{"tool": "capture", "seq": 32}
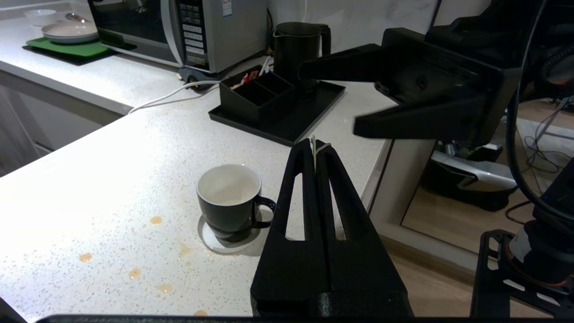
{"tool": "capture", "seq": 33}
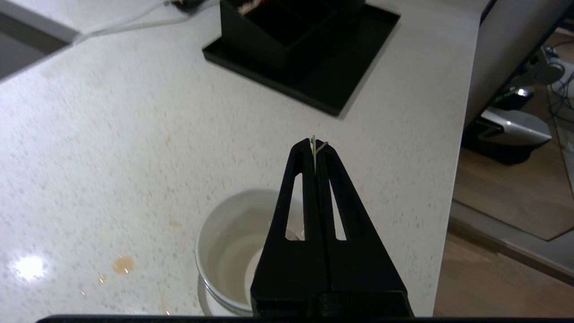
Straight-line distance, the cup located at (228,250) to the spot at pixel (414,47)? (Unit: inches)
roughly 21.6 inches
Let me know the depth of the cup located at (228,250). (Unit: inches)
roughly 8.1 inches
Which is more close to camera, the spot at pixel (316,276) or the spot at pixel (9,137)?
the spot at pixel (316,276)
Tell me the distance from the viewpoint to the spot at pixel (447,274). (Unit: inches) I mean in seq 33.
roughly 46.3 inches
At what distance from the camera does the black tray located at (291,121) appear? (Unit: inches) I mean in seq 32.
roughly 28.8 inches
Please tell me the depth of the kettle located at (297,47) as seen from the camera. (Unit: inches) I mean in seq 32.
roughly 28.7 inches
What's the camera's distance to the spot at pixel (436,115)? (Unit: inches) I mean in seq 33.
roughly 18.0 inches
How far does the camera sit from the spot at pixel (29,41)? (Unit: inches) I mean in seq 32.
roughly 40.7 inches
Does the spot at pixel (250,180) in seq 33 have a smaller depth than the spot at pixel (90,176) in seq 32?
yes
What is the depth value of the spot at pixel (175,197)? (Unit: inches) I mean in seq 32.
roughly 20.3 inches
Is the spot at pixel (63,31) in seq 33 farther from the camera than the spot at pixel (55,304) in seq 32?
yes
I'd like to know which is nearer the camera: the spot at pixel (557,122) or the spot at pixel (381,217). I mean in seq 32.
the spot at pixel (381,217)
